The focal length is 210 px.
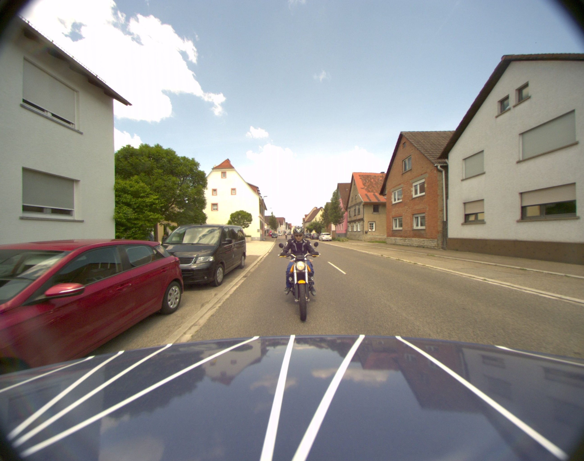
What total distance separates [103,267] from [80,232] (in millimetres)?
6384

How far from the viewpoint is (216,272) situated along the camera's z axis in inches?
237

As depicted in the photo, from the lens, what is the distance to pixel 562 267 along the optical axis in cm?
783

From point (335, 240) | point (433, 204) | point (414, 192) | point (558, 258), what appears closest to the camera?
point (558, 258)

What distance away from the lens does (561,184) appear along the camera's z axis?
7919 millimetres

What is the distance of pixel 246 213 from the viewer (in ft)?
100

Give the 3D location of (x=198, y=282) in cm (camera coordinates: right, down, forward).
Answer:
(-244, 128, 530)

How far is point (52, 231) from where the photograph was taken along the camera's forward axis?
6.25 metres

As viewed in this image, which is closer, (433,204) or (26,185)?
(26,185)

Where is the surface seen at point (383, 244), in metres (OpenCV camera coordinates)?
(10.34, 1.36, 23.44)

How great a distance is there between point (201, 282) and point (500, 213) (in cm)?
1401

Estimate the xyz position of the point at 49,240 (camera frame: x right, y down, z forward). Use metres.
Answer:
(-7.34, 0.24, 6.18)

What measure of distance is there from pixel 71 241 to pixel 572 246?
17.7m

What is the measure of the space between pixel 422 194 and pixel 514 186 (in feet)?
27.9

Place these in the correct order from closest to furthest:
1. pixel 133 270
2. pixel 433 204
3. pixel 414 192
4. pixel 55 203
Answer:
pixel 133 270 < pixel 55 203 < pixel 433 204 < pixel 414 192

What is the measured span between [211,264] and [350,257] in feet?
31.7

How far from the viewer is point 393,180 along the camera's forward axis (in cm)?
2125

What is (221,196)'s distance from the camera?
122 feet

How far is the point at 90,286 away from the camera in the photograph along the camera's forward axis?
2826 millimetres

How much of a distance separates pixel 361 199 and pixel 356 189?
11.9 feet

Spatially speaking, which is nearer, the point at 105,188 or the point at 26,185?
the point at 26,185

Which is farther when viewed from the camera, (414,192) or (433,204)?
(414,192)

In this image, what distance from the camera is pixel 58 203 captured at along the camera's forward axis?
21.5 feet
